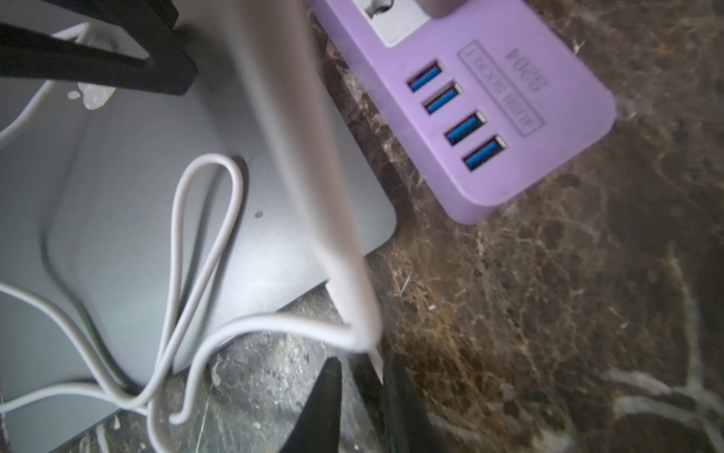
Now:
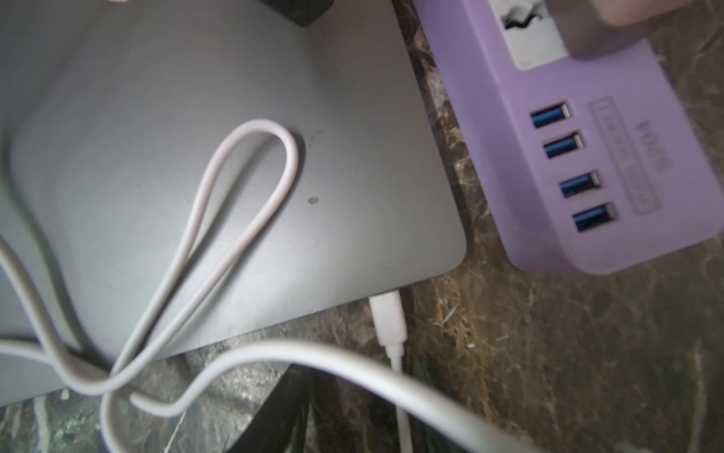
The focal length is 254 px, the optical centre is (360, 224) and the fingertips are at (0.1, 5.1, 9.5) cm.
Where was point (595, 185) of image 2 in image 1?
[482, 124]
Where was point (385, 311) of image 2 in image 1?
[340, 293]
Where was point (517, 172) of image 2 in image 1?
[413, 136]
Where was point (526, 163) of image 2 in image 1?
[412, 125]
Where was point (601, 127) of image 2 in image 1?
[472, 69]
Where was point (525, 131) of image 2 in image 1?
[404, 98]
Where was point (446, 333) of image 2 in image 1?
[406, 301]
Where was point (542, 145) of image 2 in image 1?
[422, 105]
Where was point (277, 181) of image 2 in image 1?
[228, 203]
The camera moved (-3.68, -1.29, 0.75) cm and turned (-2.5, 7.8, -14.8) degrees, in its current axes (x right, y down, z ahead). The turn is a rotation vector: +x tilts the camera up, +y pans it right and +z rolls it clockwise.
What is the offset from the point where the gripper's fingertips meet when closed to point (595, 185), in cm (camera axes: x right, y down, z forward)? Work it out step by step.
Same point in image 1: (482, 124)
Lens distortion: small
Corrected for the turn = (482, 124) rotated by (2.5, -7.8, 14.8) degrees = (465, 146)
Disparity in x = 465 - 595 = -130 px
Pixels from centre = 465 - 360 = 105 px
Depth = (focal length * move right - pixels from centre * move ahead) / disparity = (254 * (-3.68) - 105 * 0.75) / (-130) = (-934.72 - 78.75) / (-130) = -1013.47 / (-130) = 7.8 cm
Right of the camera = (x - centre x) * depth / focal length = (595 - 360) * 7.8 / 254 = 7.2 cm
Down from the camera = (y - centre y) * depth / focal length = (185 - 224) * 7.8 / 254 = -1.2 cm
Offset = (right, down, depth) - fingertips = (7.2, -1.2, 7.8) - (0.1, 5.1, 9.5) = (7.1, -6.3, -1.7) cm
Between the fingers? no
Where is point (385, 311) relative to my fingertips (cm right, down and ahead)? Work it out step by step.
Same point in image 1: (340, 293)
Lens distortion: small
Corrected for the turn = (340, 293) rotated by (2.5, -7.8, 14.8) degrees = (289, 271)
Disparity in x = 289 - 385 = -96 px
Pixels from centre = 289 - 360 = -71 px
Depth = (focal length * move right - pixels from centre * move ahead) / disparity = (254 * (-3.68) - (-71) * 0.75) / (-96) = (-934.72 - (-53.25)) / (-96) = -881.47 / (-96) = 9.2 cm
Right of the camera: about 0.9 cm
Down from the camera: about 2.9 cm
Offset = (right, down, depth) - fingertips = (0.9, 2.9, 9.2) - (0.1, 5.1, 9.5) = (0.8, -2.2, -0.3) cm
Between the fingers? no
